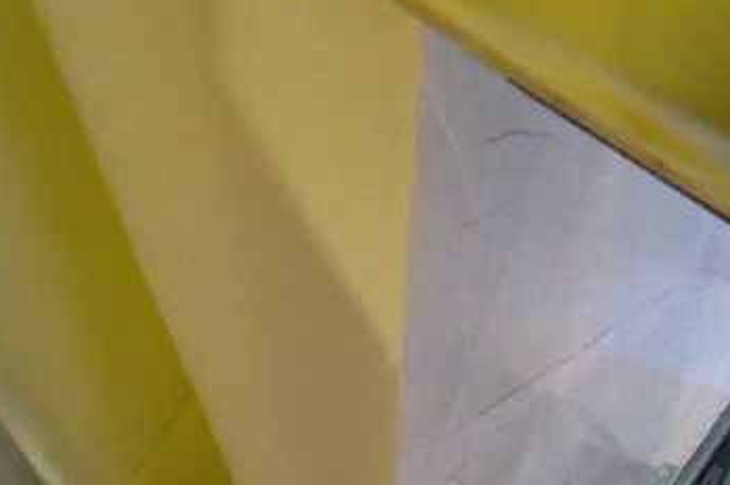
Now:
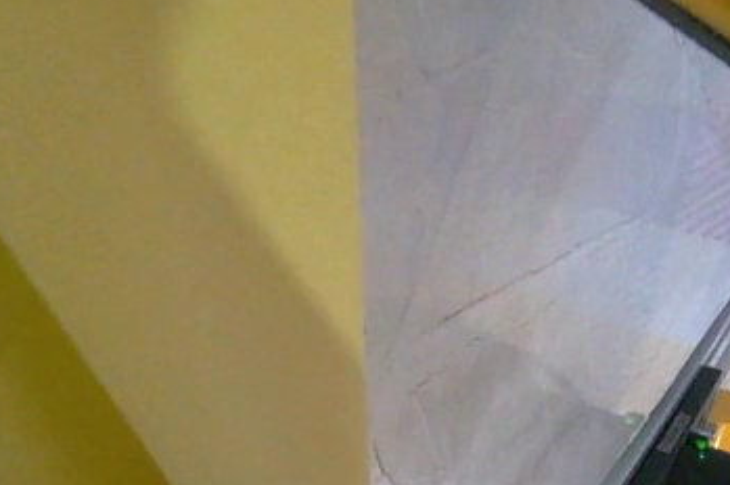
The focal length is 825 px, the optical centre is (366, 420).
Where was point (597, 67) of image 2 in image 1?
[621, 184]
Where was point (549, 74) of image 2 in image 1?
[576, 199]
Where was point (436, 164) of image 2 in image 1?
[476, 290]
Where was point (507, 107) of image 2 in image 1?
[538, 234]
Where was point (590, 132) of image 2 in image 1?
[616, 237]
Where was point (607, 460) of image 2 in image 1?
out of view
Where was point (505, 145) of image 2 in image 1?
[536, 264]
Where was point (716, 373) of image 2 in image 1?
out of view
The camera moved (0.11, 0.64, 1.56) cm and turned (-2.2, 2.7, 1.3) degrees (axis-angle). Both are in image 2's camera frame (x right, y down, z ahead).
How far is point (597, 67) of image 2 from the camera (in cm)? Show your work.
Same point in image 1: (621, 184)
Lens distortion: small
With the camera's turn undone = (621, 184) rotated by (2.2, -2.7, -1.3) degrees = (576, 147)
Disparity in y = 147 - 67 = 80 px
Pixels from centre = 147 - 420 = -273 px
Depth = (focal length · move down - pixels from centre · move ahead) / disparity = (825 · 0.64 - (-273) · 1.56) / 80 = (528 - (-425.88)) / 80 = 953.88 / 80 = 11.9 cm
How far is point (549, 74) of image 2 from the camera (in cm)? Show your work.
Same point in image 1: (576, 199)
Lens distortion: small
With the camera's turn undone = (576, 199) rotated by (2.2, -2.7, -1.3) degrees = (532, 163)
Disparity in y = 163 - 74 = 89 px
Pixels from centre = 163 - 420 = -257 px
Depth = (focal length · move down - pixels from centre · move ahead) / disparity = (825 · 0.64 - (-257) · 1.56) / 89 = (528 - (-400.92)) / 89 = 928.92 / 89 = 10.4 cm
